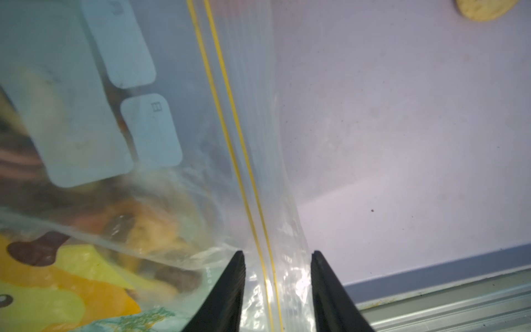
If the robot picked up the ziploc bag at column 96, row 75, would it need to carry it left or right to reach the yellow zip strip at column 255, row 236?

Right

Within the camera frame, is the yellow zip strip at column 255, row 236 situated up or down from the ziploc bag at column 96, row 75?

Down

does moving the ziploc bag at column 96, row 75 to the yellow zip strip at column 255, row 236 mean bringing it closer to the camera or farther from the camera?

Farther

